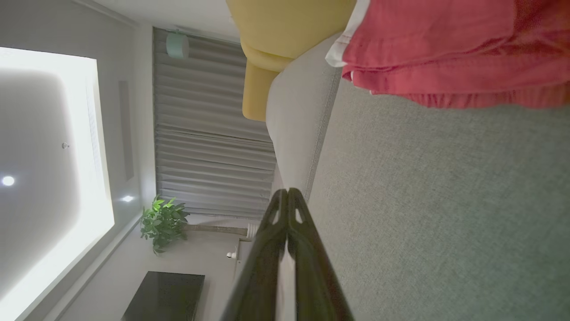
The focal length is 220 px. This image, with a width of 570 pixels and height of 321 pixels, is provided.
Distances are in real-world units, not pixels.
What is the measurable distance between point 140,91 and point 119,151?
93.9cm

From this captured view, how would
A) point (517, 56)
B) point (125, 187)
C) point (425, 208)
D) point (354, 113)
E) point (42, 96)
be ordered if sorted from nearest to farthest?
point (517, 56) < point (425, 208) < point (354, 113) < point (42, 96) < point (125, 187)

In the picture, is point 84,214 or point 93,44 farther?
point 84,214

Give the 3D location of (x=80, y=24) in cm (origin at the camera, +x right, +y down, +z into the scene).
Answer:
(-207.5, -156.7, 209.1)

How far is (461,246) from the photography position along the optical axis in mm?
123

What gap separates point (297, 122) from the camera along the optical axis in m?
0.667

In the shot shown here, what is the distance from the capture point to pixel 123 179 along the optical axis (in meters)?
3.405

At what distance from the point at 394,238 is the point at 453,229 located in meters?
0.049

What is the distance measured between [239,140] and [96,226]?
240.6cm

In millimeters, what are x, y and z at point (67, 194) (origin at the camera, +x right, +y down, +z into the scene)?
(-2598, 188, 2518)

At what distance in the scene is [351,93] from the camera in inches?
11.61

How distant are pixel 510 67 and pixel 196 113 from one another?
3.866 meters

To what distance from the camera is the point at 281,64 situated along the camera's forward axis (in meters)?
1.614

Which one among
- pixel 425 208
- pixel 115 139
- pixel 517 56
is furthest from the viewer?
pixel 115 139

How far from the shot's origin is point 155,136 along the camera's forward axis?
3.575 metres

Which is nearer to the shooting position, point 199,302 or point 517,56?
point 517,56

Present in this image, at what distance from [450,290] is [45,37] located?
9.912ft

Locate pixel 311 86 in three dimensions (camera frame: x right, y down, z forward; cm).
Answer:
(7.0, -25.4, 60.2)

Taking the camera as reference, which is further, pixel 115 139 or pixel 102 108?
pixel 115 139

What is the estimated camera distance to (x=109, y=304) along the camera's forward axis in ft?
7.669

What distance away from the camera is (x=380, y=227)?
7.50 inches

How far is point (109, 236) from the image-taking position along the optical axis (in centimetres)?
312.9

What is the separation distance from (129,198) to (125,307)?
1928 mm
